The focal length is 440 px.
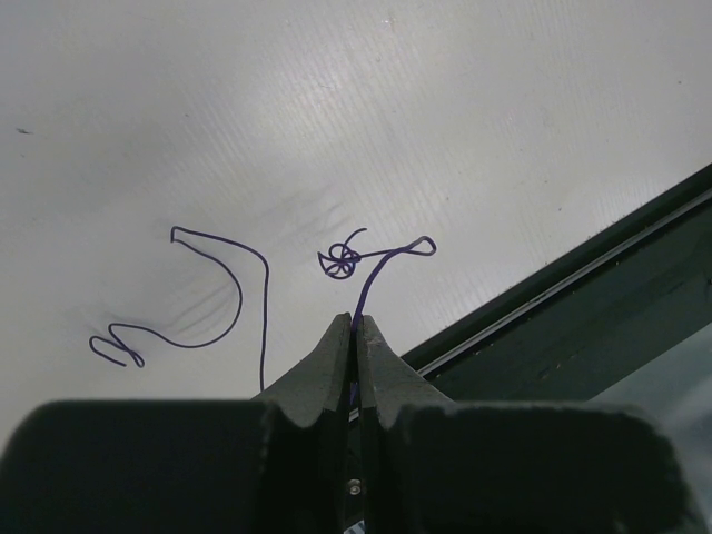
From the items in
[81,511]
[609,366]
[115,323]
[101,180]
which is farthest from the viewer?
[609,366]

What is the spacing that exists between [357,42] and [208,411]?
285mm

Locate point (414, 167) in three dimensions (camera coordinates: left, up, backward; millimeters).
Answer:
(-40, 76, -310)

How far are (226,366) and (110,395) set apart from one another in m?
0.08

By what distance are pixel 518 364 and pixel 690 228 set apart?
7.89 inches

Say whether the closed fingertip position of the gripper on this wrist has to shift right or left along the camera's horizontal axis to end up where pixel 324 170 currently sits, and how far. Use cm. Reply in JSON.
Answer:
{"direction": "left", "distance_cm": 2.1}

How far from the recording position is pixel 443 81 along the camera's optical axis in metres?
0.29

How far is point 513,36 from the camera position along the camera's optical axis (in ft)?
0.97

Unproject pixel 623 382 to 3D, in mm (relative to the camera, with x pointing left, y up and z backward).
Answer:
(-273, -111, -445)

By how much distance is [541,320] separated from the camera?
0.39 metres

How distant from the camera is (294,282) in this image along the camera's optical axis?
0.32 metres

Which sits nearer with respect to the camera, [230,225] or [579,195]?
[230,225]

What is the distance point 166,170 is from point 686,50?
0.39 metres

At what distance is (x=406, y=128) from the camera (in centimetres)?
29.9

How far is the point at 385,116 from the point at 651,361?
37.6cm

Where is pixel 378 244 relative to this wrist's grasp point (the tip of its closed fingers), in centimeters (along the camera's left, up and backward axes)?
(-1.7, 3.9, -17.4)

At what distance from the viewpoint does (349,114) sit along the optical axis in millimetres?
286

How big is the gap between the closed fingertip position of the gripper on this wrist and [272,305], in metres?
0.18

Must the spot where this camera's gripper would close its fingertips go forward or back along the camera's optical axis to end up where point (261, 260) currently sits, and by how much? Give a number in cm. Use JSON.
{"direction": "forward", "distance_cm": 15.5}

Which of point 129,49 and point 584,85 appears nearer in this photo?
point 129,49

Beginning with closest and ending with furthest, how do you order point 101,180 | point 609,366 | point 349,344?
point 349,344 < point 101,180 < point 609,366

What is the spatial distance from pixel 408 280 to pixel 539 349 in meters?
0.15

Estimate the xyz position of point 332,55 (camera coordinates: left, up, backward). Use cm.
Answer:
(1.7, 13.6, -27.0)

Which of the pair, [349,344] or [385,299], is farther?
[385,299]

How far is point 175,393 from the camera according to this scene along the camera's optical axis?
32.3cm

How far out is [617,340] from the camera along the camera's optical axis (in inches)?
16.60

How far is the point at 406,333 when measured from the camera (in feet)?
1.18
